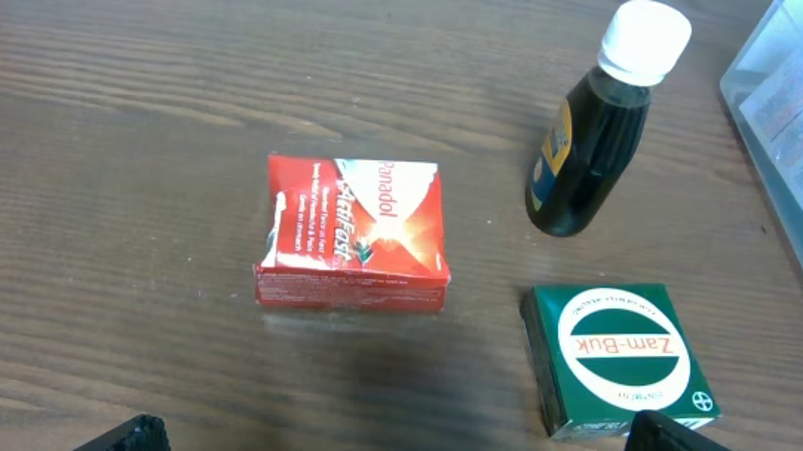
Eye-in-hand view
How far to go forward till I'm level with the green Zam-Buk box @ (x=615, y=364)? 0.090 meters
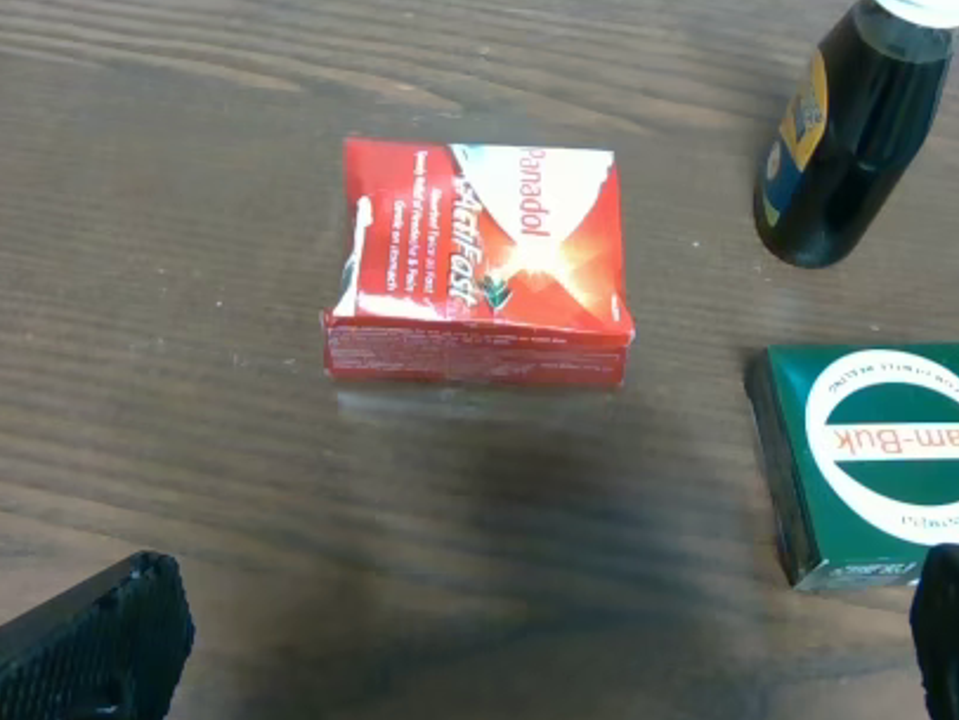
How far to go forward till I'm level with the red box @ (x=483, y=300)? 0.119 meters
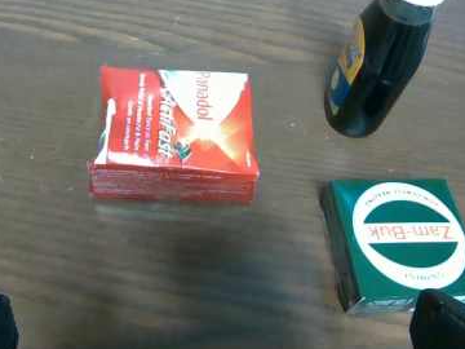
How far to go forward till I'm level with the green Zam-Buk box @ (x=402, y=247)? 0.090 meters
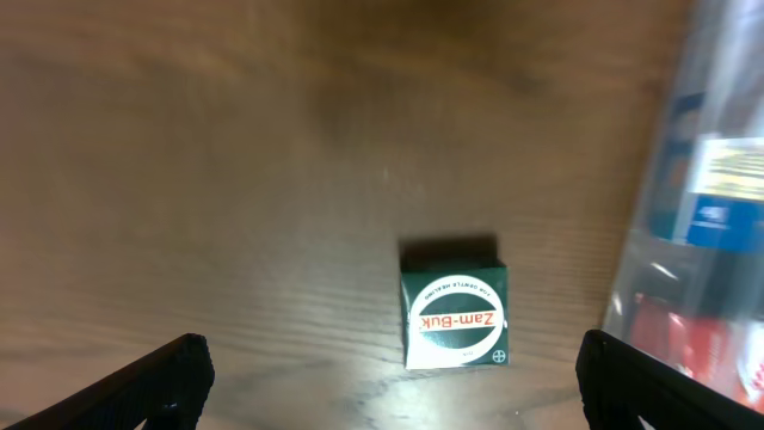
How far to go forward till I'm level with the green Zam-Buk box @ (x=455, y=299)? 0.110 meters
